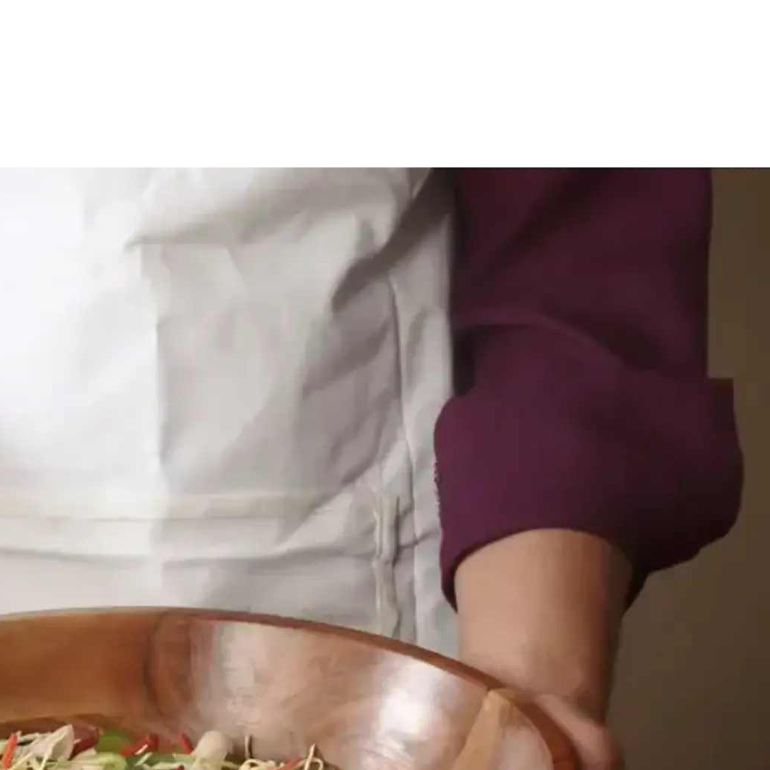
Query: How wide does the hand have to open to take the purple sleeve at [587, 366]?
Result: Approx. 0.12 m.
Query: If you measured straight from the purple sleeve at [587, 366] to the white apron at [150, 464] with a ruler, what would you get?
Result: Approx. 0.22 m.
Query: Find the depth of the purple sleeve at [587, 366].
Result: Approx. 1.68 m.
